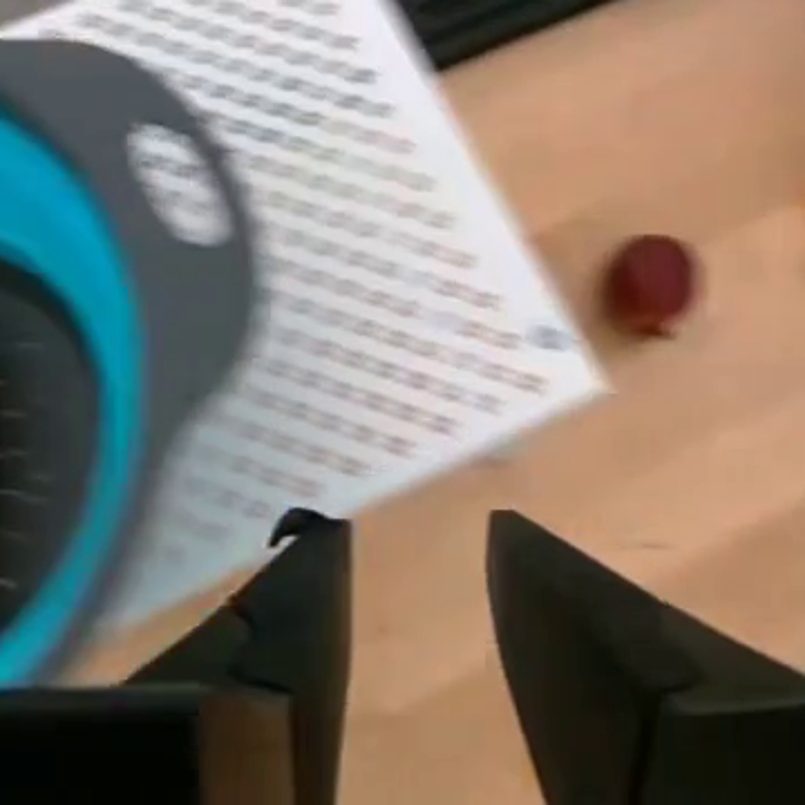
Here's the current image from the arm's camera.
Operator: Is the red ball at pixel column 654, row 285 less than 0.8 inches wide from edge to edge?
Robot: no
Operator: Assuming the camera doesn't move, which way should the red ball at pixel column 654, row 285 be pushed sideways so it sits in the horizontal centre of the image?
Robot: left
